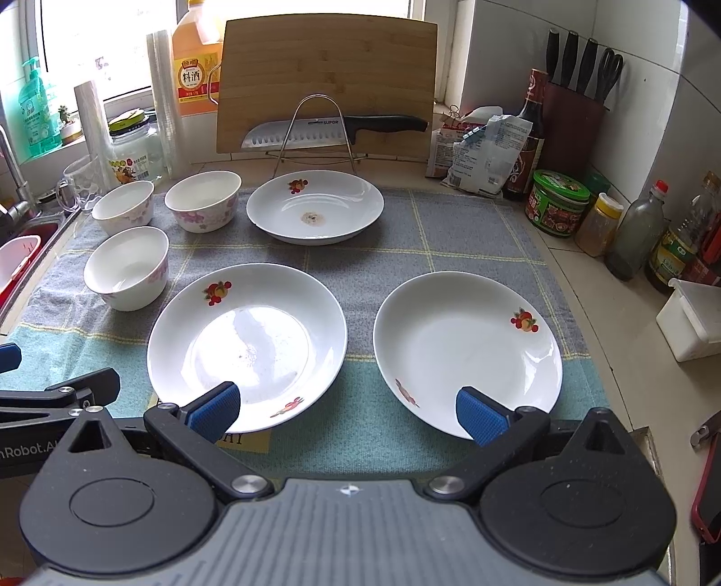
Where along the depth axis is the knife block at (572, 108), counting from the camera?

The depth is 399 millimetres.

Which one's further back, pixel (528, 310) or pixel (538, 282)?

Farther: pixel (538, 282)

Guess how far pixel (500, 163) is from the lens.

I'd say 474 millimetres.

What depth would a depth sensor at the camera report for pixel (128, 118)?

Approximately 421 millimetres.

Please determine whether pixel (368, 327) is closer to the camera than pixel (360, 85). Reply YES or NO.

YES

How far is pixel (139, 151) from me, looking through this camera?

It's about 462 millimetres away.

